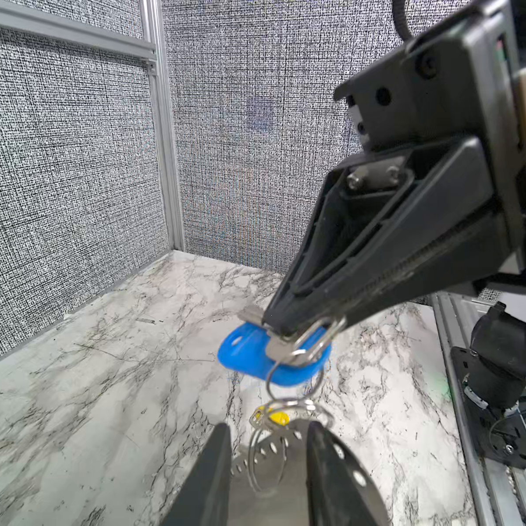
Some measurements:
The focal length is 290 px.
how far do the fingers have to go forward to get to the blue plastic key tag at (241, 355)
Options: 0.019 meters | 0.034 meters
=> 0.019 meters
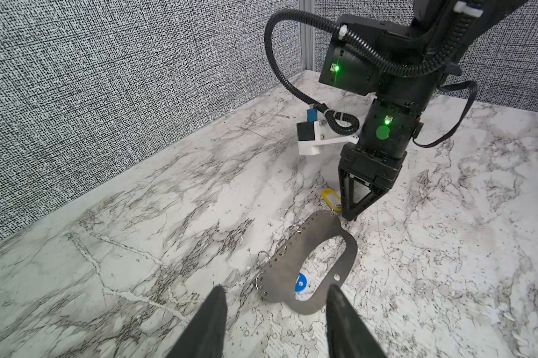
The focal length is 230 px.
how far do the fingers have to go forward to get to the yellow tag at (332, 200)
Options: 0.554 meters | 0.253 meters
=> 0.253 meters
